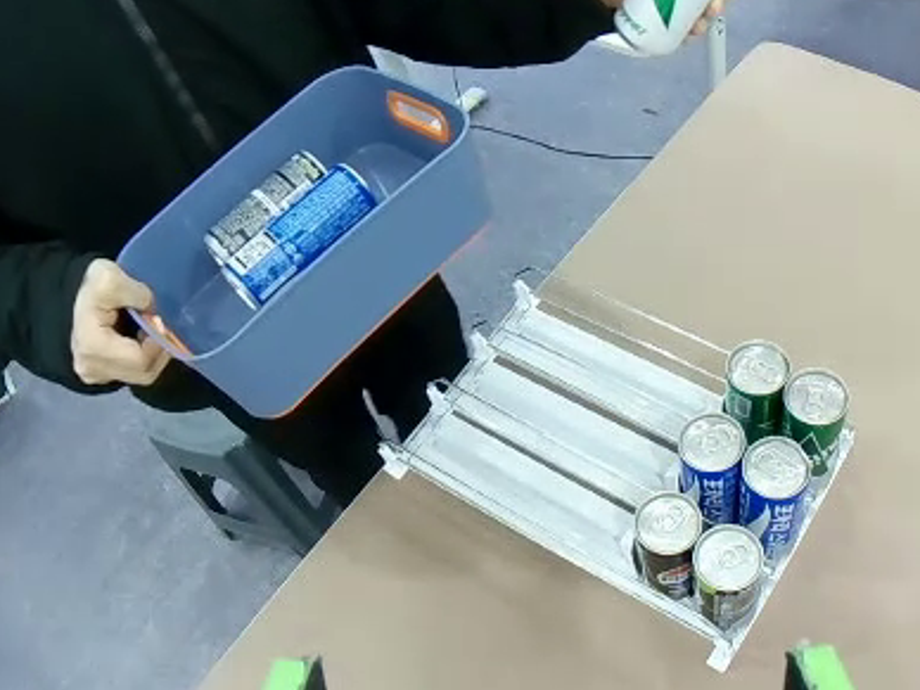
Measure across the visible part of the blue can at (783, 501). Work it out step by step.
Physical size: about 5.1 cm
Opposite edges: (741, 498), (808, 503)
Size in pixels = sqrt((808 - 741)^2 + (503 - 498)^2) = 67 px
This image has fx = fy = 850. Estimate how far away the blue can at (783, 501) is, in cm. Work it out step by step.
Depth = focal length * physical size / size in pixels = 850 * 5.1 / 67 = 64.7 cm
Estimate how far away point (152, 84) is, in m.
0.634
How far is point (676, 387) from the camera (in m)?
0.825
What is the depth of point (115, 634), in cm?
174.3
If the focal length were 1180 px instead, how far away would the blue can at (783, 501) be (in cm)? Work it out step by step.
Depth = focal length * physical size / size in pixels = 1180 * 5.1 / 67 = 89.8 cm
